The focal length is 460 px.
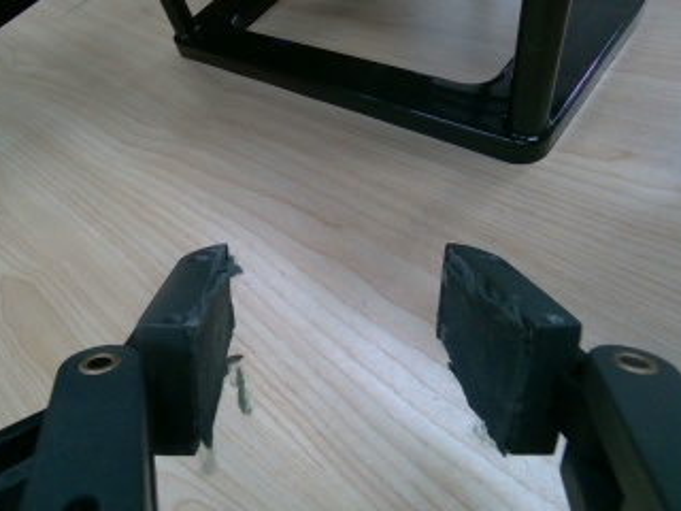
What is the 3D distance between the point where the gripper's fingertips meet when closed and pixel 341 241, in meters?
0.102

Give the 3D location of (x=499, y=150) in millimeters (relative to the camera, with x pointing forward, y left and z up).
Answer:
(219, -72, 48)

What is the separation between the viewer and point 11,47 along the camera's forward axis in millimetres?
407

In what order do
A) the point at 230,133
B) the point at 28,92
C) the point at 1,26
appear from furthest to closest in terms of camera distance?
the point at 1,26
the point at 28,92
the point at 230,133

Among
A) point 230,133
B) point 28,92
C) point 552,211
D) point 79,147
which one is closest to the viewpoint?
point 552,211

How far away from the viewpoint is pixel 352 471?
0.161 meters

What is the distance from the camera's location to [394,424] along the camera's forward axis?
16.7cm

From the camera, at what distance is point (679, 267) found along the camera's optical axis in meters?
0.179

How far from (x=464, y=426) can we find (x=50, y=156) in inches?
12.05

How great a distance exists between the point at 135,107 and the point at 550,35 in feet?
0.848

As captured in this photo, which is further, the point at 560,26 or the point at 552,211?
the point at 552,211

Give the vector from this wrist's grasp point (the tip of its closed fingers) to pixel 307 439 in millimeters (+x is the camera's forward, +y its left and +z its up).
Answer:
(56, 11, -61)

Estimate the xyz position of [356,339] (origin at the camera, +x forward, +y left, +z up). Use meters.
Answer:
(0.187, -0.006, -0.034)

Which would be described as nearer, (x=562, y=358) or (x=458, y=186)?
(x=562, y=358)

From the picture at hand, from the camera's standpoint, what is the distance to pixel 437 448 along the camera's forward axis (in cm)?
16.0

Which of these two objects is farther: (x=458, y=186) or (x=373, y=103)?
(x=373, y=103)

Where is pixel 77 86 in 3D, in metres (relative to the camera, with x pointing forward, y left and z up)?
(0.343, 0.205, 0.133)

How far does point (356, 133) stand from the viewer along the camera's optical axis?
251 millimetres

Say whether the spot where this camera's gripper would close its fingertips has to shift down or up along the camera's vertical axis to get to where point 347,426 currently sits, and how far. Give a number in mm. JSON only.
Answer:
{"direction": "down", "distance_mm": 56}

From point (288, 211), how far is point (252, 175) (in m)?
0.036

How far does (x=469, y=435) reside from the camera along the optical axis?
0.528 ft

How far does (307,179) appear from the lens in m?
0.240

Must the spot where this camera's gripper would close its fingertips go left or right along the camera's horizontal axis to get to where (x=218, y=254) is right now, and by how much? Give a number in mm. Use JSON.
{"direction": "left", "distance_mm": 24}

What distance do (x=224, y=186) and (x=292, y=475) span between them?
15.2 centimetres

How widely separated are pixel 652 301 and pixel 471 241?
6.6 cm

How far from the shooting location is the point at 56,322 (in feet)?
0.726

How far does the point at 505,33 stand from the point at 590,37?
0.159ft
